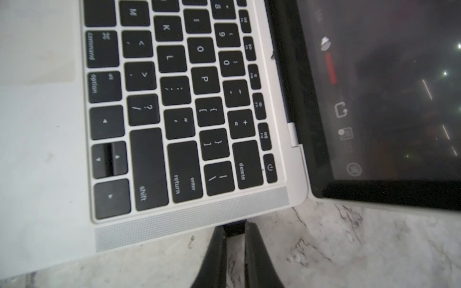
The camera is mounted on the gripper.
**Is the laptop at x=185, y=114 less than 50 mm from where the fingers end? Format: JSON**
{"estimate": false}

